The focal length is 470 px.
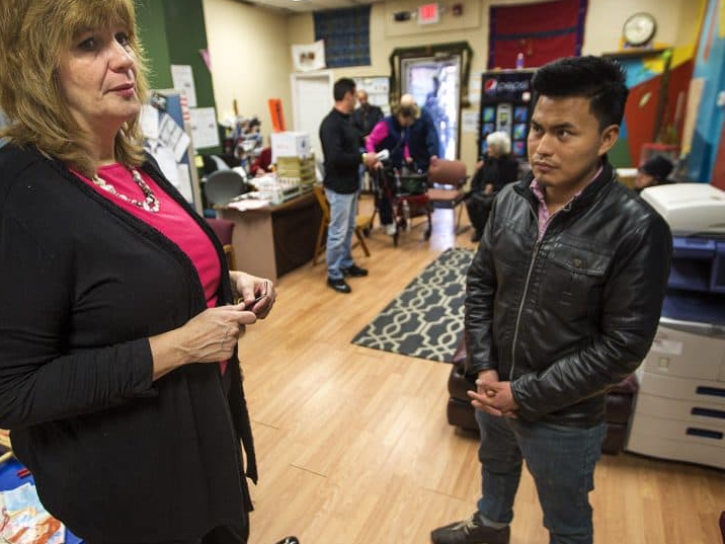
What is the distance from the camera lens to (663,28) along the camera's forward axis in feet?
18.8

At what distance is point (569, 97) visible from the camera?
1102 millimetres

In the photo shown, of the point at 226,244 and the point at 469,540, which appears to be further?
the point at 226,244

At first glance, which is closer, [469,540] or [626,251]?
[626,251]

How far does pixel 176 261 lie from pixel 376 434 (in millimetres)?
1841

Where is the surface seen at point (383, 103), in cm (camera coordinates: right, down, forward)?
(34, -273, 770)

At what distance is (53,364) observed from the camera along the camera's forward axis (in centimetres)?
73

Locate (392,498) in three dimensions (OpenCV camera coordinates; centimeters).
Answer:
(13, 97, 199)

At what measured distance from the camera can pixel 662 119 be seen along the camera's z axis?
5.96m

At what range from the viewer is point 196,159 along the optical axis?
17.9ft

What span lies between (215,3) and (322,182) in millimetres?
3639

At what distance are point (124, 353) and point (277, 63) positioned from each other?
8.08m

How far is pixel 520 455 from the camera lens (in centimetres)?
154

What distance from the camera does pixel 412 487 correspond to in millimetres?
2052

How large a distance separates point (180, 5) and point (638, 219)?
553cm

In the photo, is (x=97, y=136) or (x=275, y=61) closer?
(x=97, y=136)

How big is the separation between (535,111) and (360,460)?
1.72 metres

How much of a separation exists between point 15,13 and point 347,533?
187 cm

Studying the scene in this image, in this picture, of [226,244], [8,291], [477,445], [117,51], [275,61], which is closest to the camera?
[8,291]

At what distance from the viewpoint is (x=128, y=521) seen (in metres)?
0.88

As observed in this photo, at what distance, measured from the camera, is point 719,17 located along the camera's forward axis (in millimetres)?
4286

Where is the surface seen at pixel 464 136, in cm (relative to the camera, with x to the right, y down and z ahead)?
(155, -207, 723)

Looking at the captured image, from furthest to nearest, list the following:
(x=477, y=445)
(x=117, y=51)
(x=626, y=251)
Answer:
(x=477, y=445), (x=626, y=251), (x=117, y=51)
